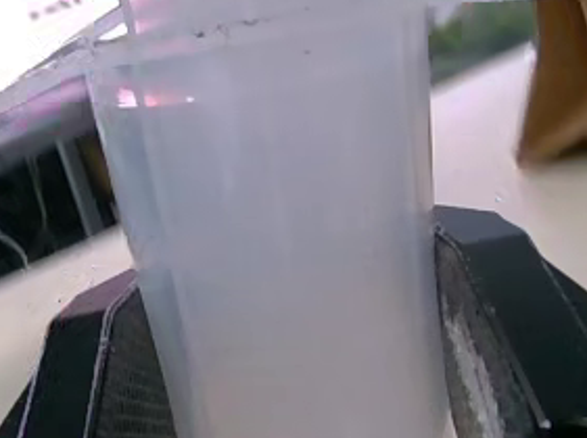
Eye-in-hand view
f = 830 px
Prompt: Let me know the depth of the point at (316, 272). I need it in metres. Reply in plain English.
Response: It's roughly 0.081m from the lens.

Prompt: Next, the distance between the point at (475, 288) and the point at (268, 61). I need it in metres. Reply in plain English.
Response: They're about 0.028m apart.

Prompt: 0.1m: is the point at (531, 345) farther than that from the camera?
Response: no

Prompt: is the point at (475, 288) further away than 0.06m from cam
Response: yes

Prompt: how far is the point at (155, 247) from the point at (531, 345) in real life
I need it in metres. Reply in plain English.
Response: I'd say 0.037m.

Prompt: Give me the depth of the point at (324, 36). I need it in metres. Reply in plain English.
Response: Around 0.075m.

